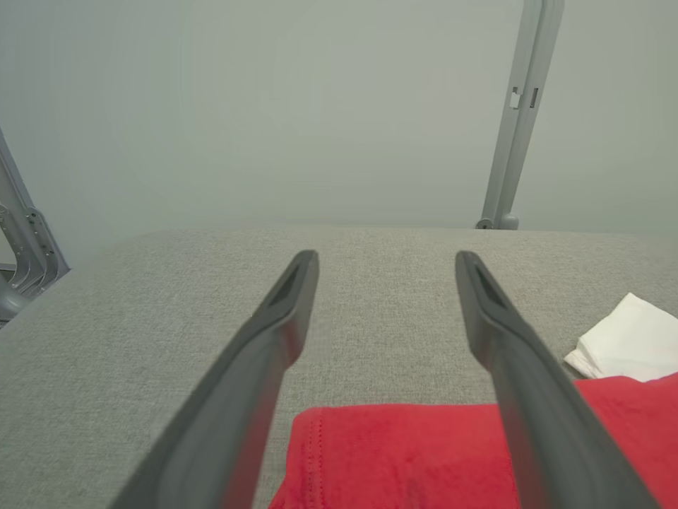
Depth of the spot at pixel 619,358 from the viewer? -> 22.8 centimeters
So how far away from us is the spot at pixel 535,54 in this picture? -> 54.4 centimeters
Can you tell how far the spot at pixel 146,273 is from the camera? -> 35.7 centimeters
Compute the depth of the spot at pixel 427,452 in camera coordinates. -> 16.6 centimeters
Guess how far the spot at pixel 400,261 is from the lens. -> 34.8 centimeters
Is the gap between the camera and the spot at pixel 69,134 smaller than 100 centimeters? -> yes
